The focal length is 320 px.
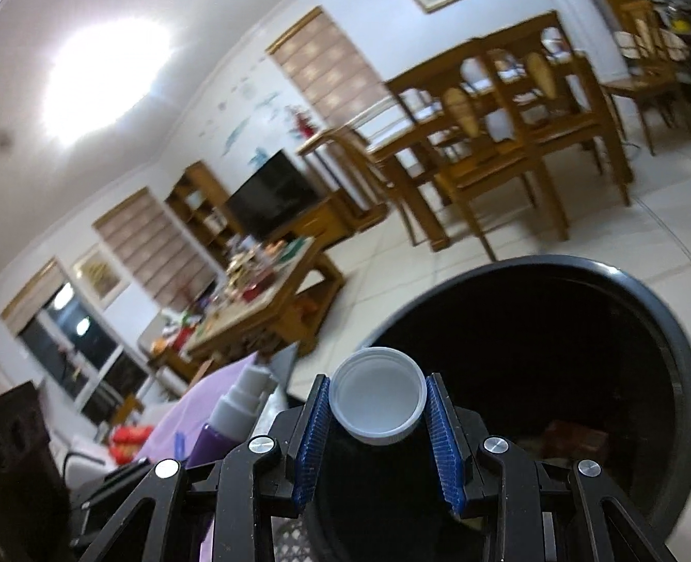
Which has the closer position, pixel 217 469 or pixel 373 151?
pixel 217 469

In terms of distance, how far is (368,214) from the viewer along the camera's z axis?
11.406 ft

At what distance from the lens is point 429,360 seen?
0.996ft

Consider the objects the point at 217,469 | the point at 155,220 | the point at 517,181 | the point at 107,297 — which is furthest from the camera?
the point at 155,220

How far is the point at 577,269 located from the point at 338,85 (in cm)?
361.3

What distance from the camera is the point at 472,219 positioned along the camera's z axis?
1.387 meters

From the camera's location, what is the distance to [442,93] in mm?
1089

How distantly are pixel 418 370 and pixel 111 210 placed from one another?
192.29 inches

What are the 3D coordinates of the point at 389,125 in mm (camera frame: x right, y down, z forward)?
(442, -1687, 3164)

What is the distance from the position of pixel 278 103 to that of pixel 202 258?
2475 mm

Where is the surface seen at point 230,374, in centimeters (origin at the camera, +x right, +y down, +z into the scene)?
(-19.4, 15.1, 49.4)

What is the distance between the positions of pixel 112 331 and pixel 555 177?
468.8cm

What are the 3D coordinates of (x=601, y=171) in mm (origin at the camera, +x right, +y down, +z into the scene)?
(1610, -757, 1481)

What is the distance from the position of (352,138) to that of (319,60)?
1.655 metres

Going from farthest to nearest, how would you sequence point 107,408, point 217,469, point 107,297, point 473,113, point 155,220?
point 155,220
point 107,297
point 107,408
point 473,113
point 217,469

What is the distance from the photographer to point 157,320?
3.504m

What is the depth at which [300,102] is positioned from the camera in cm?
329.6

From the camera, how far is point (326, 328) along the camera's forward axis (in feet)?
7.162

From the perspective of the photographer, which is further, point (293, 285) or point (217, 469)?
point (293, 285)

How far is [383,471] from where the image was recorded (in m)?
0.258

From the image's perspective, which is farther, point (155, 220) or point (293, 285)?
point (155, 220)

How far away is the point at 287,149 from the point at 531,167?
311.7 cm

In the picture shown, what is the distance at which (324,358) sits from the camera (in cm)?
188.5
